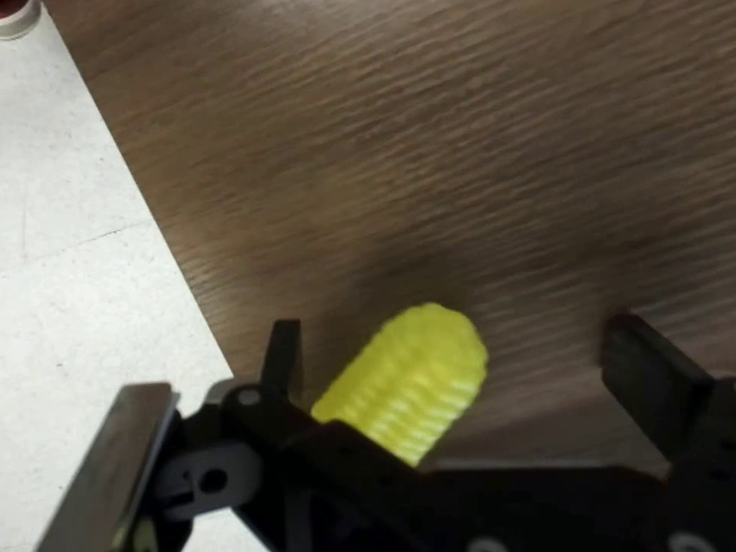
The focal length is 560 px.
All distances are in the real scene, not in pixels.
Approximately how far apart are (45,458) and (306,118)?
1.272m

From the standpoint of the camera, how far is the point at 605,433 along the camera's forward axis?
0.561 ft

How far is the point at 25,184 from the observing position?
0.987 m

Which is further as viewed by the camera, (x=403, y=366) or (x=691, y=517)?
(x=403, y=366)

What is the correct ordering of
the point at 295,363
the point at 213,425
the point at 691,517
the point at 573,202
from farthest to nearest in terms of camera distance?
the point at 573,202, the point at 295,363, the point at 213,425, the point at 691,517

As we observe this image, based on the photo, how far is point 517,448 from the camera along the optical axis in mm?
179

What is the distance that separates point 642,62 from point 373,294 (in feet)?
0.312

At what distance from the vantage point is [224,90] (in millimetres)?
165

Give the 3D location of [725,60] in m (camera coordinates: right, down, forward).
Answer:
(0.087, -0.053, 0.139)

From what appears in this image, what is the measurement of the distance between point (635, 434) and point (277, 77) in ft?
0.488

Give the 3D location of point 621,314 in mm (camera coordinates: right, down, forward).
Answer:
(71, 11, 159)

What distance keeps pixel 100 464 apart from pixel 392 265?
99 millimetres

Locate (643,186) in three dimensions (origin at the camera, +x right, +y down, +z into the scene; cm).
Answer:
(7.3, -2.4, 14.9)

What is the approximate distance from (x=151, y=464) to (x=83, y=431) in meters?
1.196

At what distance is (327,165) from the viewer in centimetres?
16.5

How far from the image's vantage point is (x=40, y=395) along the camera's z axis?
3.648 feet

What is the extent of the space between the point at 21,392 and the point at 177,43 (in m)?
1.185

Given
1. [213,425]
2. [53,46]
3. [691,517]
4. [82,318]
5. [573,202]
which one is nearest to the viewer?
[691,517]

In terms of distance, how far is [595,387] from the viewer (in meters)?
0.168

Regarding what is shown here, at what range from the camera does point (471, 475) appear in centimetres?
9.3

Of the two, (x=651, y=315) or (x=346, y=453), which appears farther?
(x=651, y=315)

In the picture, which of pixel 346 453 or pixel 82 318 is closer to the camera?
pixel 346 453

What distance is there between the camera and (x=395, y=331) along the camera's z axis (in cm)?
15.8
